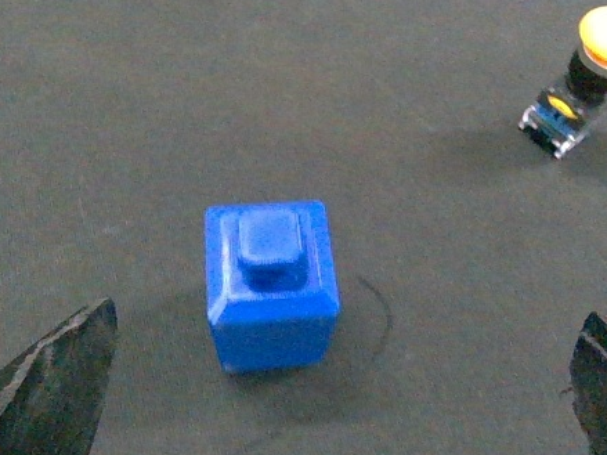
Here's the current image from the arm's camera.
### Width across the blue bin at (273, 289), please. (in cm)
4.5 centimetres

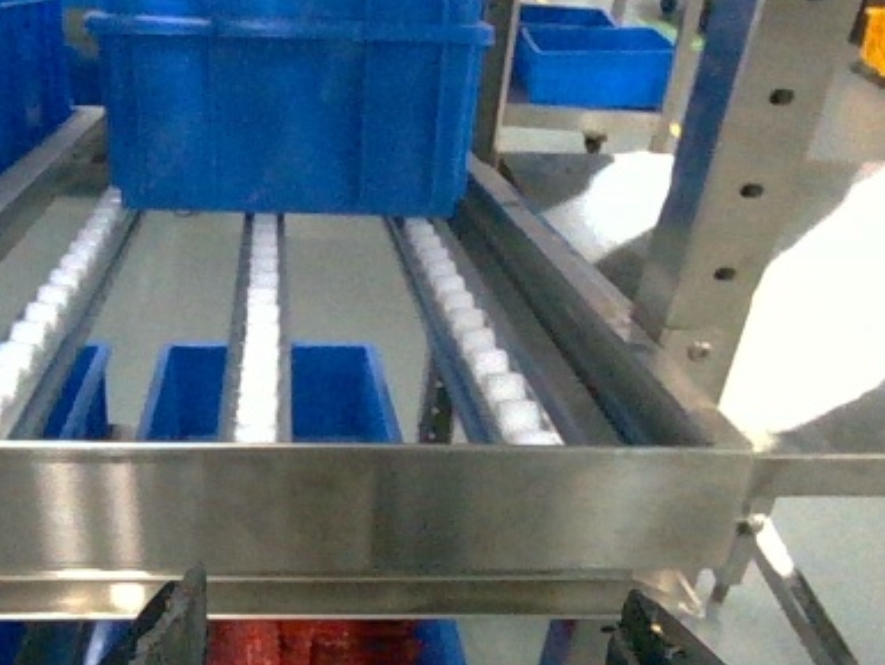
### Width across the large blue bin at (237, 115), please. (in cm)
16.0 centimetres

